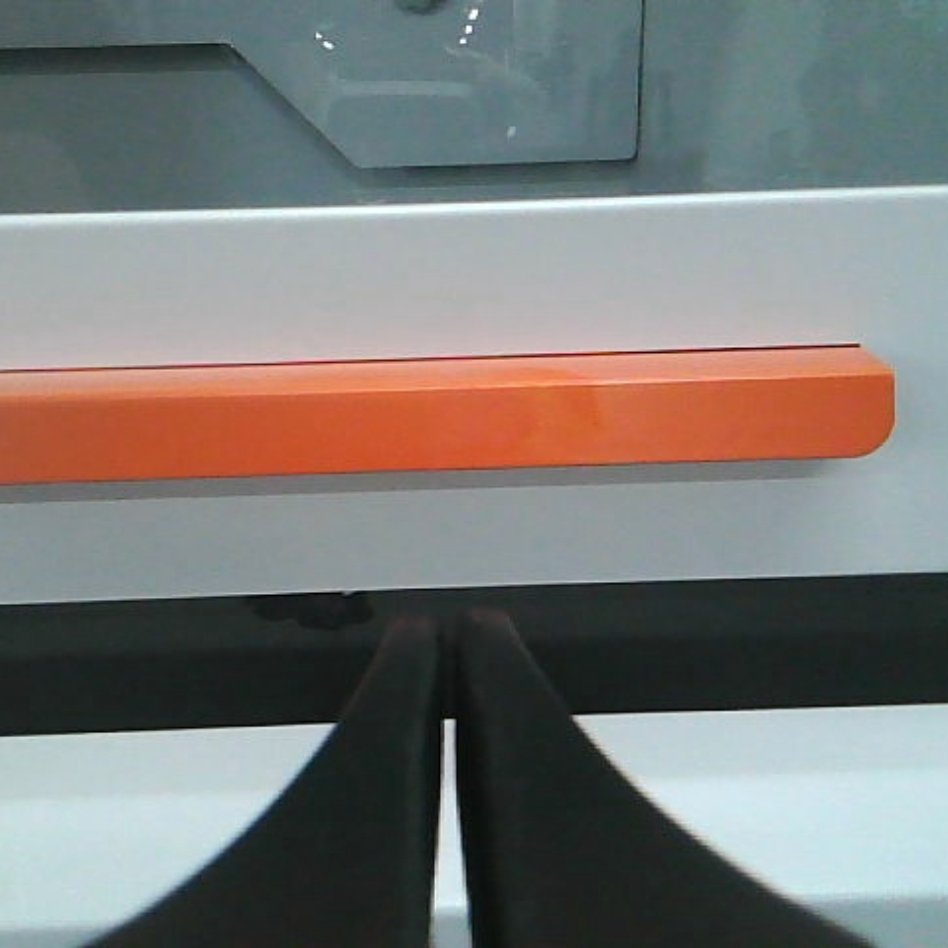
Straight-line range from the fingertips to the orange bar near (x=731, y=403): 13.2 cm.
